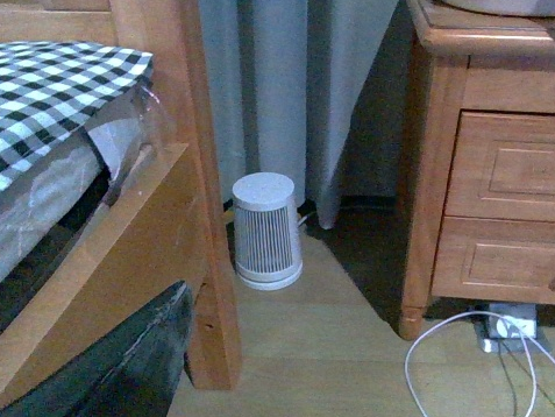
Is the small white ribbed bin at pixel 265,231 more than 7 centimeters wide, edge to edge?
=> Yes.
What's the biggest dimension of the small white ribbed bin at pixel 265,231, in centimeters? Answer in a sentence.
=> The real-world length of the small white ribbed bin at pixel 265,231 comes to approximately 23.6 centimeters.
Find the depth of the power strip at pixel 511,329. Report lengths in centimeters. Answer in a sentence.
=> The power strip at pixel 511,329 lies at roughly 79.3 centimeters from the camera.
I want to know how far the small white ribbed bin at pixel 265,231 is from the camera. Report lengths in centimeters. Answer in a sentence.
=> The z-distance from the camera to the small white ribbed bin at pixel 265,231 is 86.5 centimeters.
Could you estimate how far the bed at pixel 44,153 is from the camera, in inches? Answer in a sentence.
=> The depth of the bed at pixel 44,153 is 11.3 inches.
